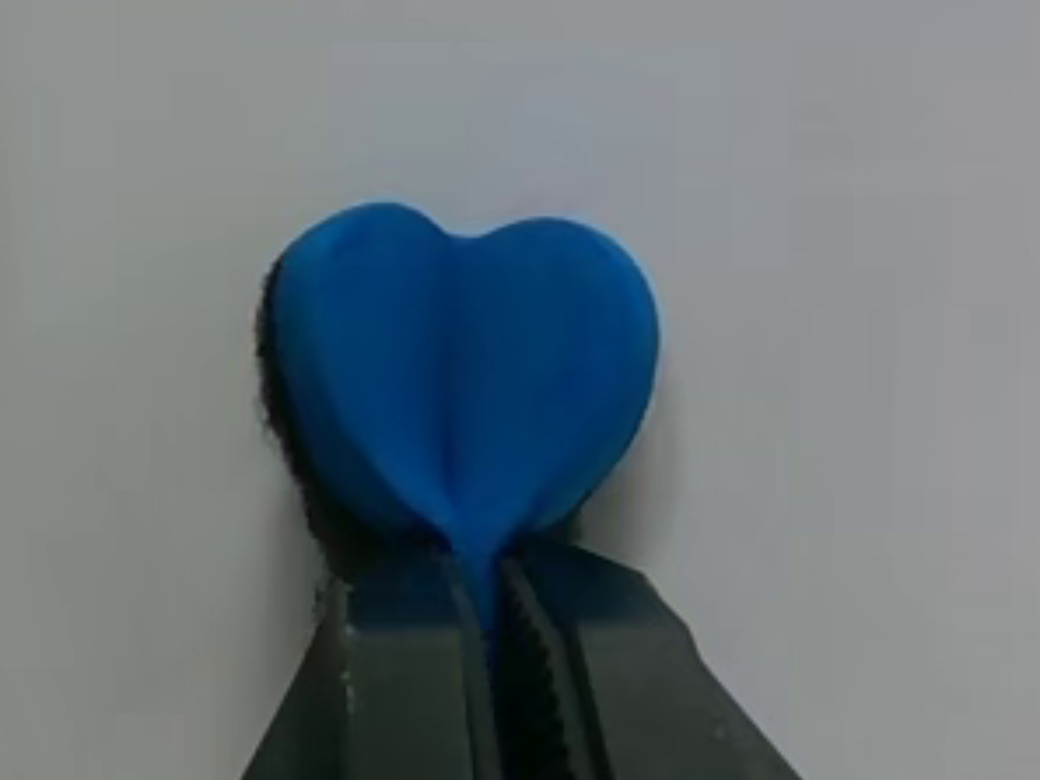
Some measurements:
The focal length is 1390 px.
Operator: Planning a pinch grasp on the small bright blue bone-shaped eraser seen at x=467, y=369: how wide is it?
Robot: Approximately 3 cm
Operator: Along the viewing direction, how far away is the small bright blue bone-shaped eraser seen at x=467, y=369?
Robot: Approximately 10 cm
